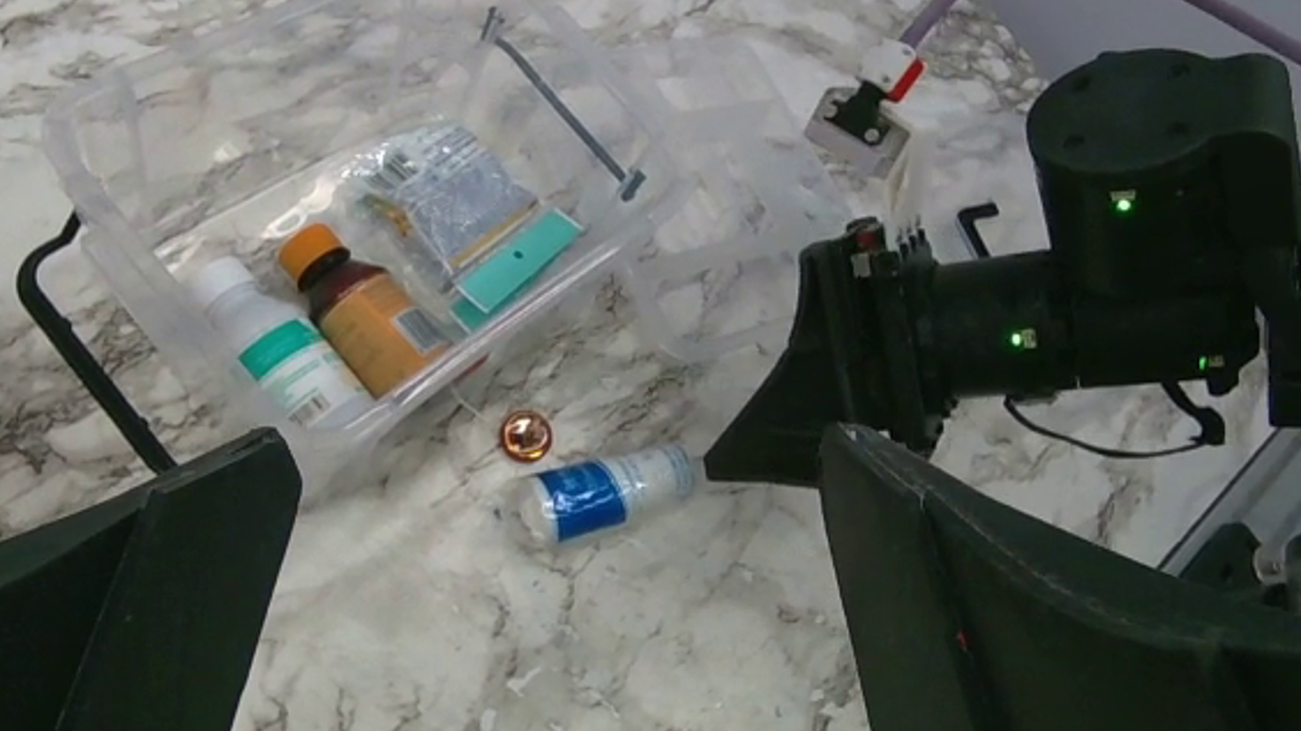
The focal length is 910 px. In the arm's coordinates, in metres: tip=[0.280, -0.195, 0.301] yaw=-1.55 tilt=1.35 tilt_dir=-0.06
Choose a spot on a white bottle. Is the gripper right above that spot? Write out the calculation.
White bottle: at (598, 494)
Going straight down, the gripper lands at: (359, 655)
Gap right in the image: about 0.098 m
Gap up in the image: about 0.071 m
Image right, in the arm's axes = (cos(yaw), sin(yaw)) = (cos(-1.55), sin(-1.55)) = (0.021, -1.000)
Image up, in the arm's axes = (-sin(yaw), cos(yaw)) = (1.000, 0.021)
Move = gap right * image right + gap up * image up = 0.098 * (0.021, -1.000) + 0.071 * (1.000, 0.021) = (0.073, -0.097) m
Target = tip + move = (0.280, -0.195) + (0.073, -0.097) = (0.353, -0.292) m
Distance to move = sqrt(0.073^2 + (-0.097)^2) = 0.121 m
Lined up (within 0.02 m)? 0.121 >= 0.02, so no
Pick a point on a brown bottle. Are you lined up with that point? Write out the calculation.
Brown bottle: at (384, 333)
Going straight down, the gripper lands at: (359, 655)
Gap right in the image: about -0.009 m, after correcting for the viewing angle (in raw pixels, the point is right of the landing spot)
Gap up in the image: about 0.130 m
Image right, in the arm's axes = (cos(yaw), sin(yaw)) = (cos(-1.55), sin(-1.55)) = (0.021, -1.000)
Image up, in the arm's axes = (-sin(yaw), cos(yaw)) = (1.000, 0.021)
Move = gap right * image right + gap up * image up = -0.009 * (0.021, -1.000) + 0.130 * (1.000, 0.021) = (0.130, 0.012) m
Target = tip + move = (0.280, -0.195) + (0.130, 0.012) = (0.410, -0.183) m
Distance to move = sqrt(0.130^2 + 0.012^2) = 0.131 m
Lined up (within 0.02 m)? 0.131 >= 0.02, so no
